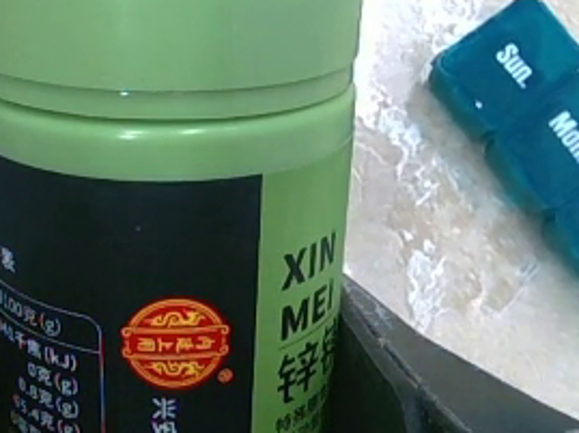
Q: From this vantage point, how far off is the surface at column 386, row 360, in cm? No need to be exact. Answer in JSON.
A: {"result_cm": 10}
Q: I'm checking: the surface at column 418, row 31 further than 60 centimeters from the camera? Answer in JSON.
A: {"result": false}
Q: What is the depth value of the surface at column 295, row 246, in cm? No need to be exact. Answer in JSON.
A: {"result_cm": 10}
